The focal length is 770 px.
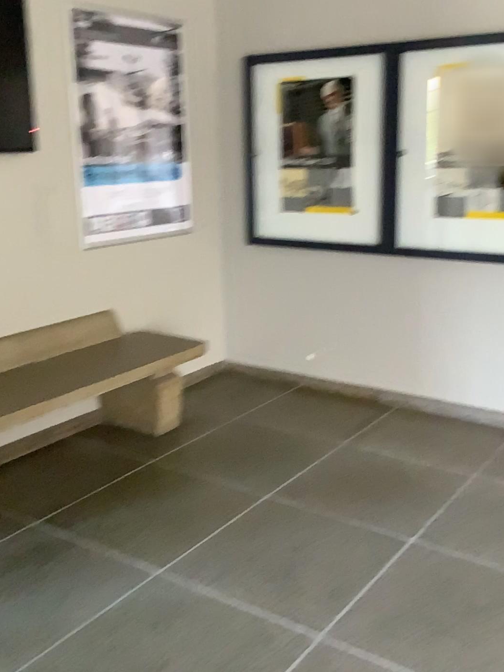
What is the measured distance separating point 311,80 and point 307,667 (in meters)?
3.19

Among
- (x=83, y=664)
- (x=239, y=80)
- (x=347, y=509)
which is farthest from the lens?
(x=239, y=80)

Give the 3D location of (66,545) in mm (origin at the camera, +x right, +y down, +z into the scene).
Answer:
(-707, 796, 2997)

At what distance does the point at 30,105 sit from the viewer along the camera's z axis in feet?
11.9

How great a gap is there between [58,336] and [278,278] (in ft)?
4.91

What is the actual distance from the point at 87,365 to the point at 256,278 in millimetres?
1515

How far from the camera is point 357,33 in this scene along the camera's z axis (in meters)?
4.12

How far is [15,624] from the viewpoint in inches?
99.7

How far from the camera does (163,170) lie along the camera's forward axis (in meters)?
4.44

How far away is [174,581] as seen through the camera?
2.73m

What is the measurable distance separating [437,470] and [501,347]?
880 mm

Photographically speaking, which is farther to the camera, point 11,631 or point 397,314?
point 397,314

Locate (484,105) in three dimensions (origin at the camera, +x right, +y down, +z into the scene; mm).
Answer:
(1171, -1160, 3800)

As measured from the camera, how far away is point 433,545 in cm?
291

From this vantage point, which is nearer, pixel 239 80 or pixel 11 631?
pixel 11 631

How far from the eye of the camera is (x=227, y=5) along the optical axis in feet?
15.0

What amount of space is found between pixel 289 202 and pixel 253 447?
159 centimetres

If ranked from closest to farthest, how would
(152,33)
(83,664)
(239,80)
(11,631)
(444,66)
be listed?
(83,664)
(11,631)
(444,66)
(152,33)
(239,80)

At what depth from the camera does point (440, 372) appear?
4281 millimetres

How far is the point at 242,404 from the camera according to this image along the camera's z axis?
175 inches

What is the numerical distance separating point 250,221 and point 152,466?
1808 mm

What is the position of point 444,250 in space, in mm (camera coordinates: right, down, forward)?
(1036, -463, 4100)

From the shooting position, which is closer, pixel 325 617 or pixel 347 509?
pixel 325 617
